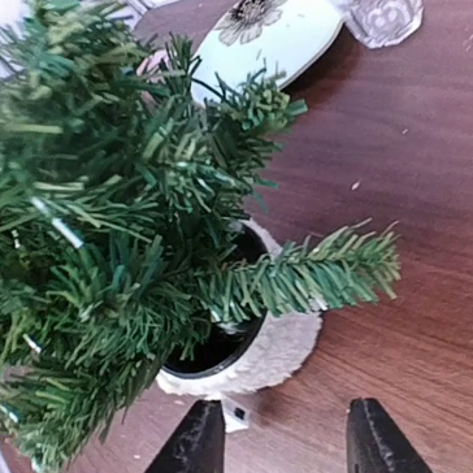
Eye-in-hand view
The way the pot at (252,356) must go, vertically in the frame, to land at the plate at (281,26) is up.
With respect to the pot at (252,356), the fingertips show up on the right side of the frame.
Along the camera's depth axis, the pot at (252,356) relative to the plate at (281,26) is closer.
